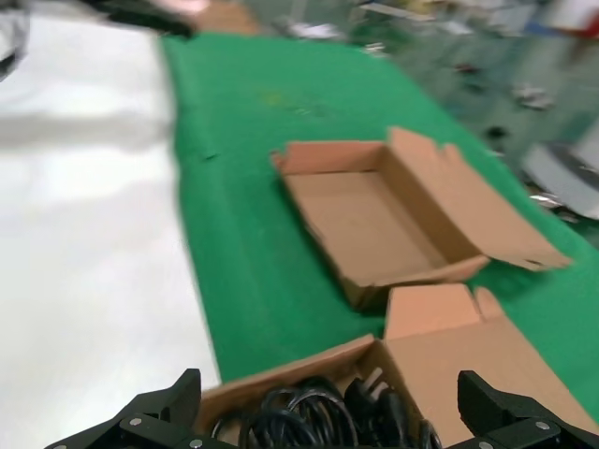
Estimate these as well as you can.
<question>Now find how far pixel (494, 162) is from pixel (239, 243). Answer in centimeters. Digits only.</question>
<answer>59.3</answer>
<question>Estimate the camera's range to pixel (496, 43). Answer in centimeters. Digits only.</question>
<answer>508.8</answer>
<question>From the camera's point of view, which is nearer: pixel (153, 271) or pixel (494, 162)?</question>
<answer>pixel (153, 271)</answer>
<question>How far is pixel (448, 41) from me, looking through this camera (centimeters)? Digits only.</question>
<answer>456.8</answer>
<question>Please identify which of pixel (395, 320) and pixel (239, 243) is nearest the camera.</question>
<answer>pixel (395, 320)</answer>
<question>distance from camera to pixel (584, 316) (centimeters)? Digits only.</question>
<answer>50.4</answer>
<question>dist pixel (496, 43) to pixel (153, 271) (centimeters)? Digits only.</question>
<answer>610.6</answer>
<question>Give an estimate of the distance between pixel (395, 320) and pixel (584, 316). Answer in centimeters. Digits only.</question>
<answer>34.1</answer>
